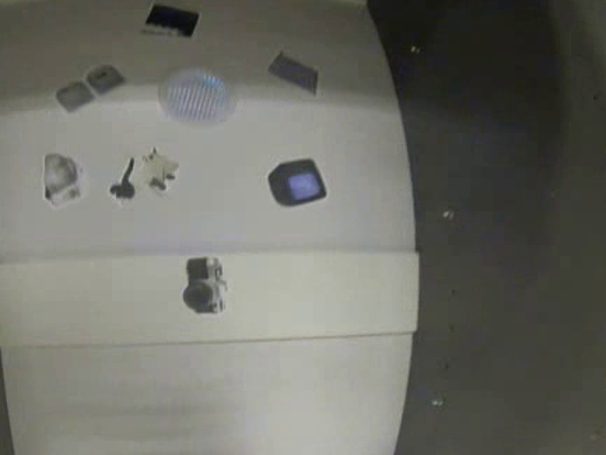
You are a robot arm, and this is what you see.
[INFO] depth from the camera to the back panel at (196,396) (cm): 32.4
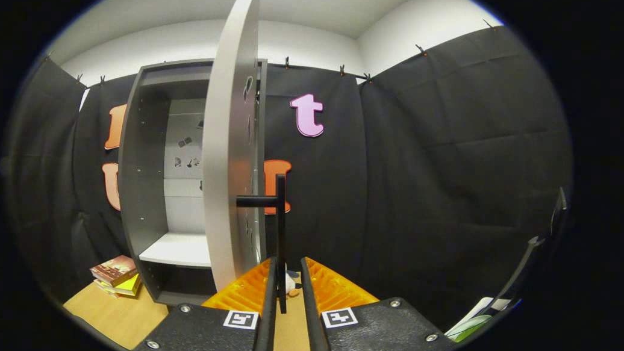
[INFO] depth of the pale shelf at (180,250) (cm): 45.3
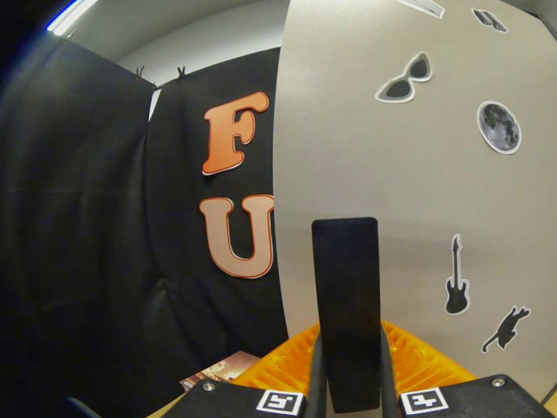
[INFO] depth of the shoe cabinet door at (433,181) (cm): 14.3
